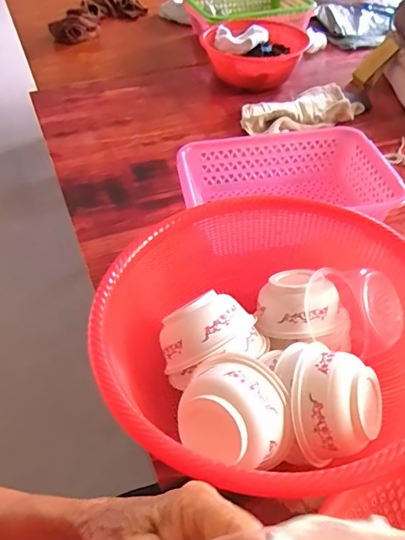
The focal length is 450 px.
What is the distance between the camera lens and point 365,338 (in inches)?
18.10

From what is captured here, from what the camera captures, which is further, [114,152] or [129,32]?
[129,32]

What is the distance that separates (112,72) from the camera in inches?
43.95

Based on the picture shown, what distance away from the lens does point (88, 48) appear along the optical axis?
1197 mm

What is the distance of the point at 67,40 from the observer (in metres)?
1.202

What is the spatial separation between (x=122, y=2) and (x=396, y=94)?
2.842ft

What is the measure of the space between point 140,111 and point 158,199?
0.980 ft

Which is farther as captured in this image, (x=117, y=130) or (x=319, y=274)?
(x=117, y=130)

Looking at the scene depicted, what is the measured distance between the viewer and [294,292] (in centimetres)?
48.2

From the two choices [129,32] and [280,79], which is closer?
[280,79]

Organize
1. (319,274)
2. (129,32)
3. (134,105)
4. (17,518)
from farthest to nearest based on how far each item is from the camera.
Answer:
(129,32) > (134,105) > (319,274) > (17,518)

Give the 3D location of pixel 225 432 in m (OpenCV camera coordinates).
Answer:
(0.020, 0.135, 0.364)

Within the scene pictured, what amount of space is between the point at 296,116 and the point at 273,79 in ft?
0.496

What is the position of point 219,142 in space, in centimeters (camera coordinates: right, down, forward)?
(3.0, -20.0, 72.9)

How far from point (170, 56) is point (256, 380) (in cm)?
105.3

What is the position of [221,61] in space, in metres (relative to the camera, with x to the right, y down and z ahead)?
(0.045, -0.447, 1.002)

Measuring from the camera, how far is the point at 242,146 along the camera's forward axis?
2.409 ft

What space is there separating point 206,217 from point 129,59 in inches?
32.02

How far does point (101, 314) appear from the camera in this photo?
1.443 ft

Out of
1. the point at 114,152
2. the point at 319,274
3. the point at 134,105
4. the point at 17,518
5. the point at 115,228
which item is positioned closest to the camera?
the point at 17,518

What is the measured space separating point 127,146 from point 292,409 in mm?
650

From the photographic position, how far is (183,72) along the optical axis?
113.8 cm

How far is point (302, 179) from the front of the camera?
78.2cm
